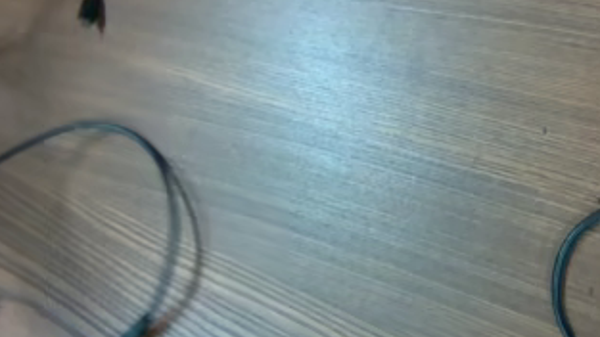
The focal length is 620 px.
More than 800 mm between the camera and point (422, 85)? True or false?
False.
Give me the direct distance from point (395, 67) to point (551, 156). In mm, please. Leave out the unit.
132
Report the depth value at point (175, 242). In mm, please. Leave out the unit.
529
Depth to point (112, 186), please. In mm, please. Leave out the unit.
572
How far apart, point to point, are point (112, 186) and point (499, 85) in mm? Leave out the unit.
344
